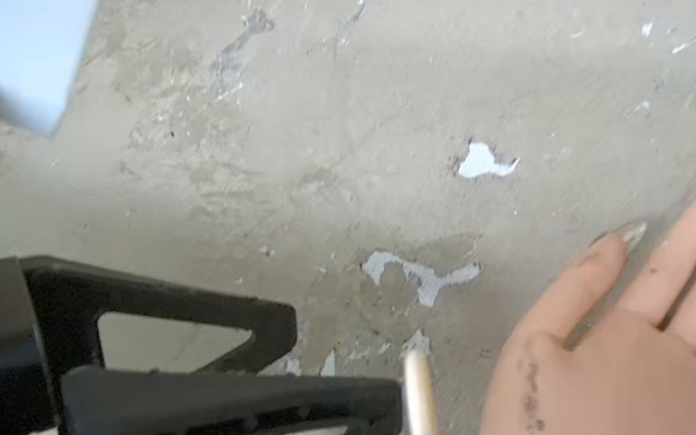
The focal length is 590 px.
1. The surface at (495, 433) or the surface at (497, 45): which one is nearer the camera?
the surface at (495, 433)
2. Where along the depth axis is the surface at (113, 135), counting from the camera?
46.0 centimetres
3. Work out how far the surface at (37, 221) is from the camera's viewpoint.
44.7 centimetres
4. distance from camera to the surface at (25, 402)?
13.1 centimetres
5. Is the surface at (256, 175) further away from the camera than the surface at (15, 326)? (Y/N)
Y
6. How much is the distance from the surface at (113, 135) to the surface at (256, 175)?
14.2 centimetres
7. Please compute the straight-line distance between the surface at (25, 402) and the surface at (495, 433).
13.6 centimetres
